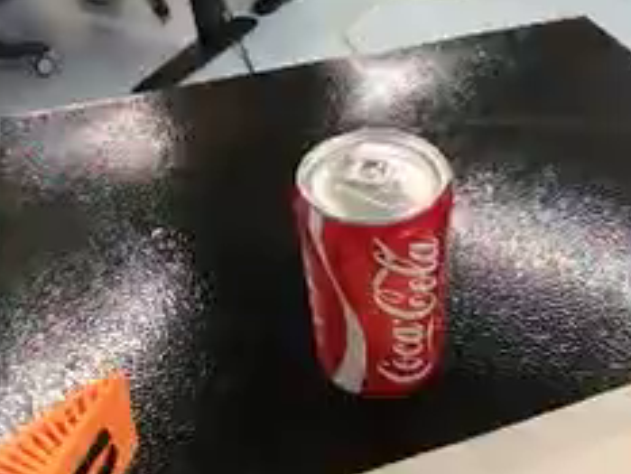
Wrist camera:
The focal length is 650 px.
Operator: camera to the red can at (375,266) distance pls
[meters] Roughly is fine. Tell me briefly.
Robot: I'd say 0.23 meters.
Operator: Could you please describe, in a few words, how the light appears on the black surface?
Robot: Bright, speckled reflections
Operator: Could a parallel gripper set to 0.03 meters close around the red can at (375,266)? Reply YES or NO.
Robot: NO.
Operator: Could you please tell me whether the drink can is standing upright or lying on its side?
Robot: Standing upright
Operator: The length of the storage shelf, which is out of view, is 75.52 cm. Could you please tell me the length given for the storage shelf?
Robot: 75.52 cm
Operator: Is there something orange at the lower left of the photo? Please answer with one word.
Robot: Yes
